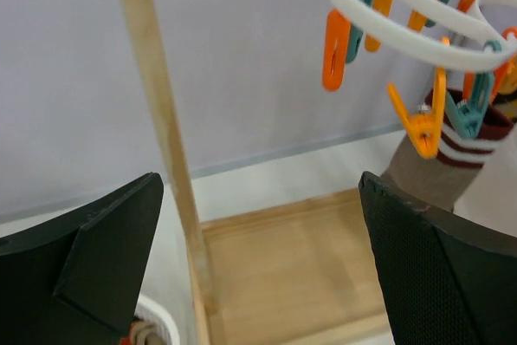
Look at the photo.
### Placing a thin print of this photo face up on a lightbox and looking down, which side would the orange clothespin @ <385, 3> appear on: left or right?
right

### Would the NumPy slice img[:, img.shape[1] // 2:] include the argyle sock @ <437, 179>?
yes

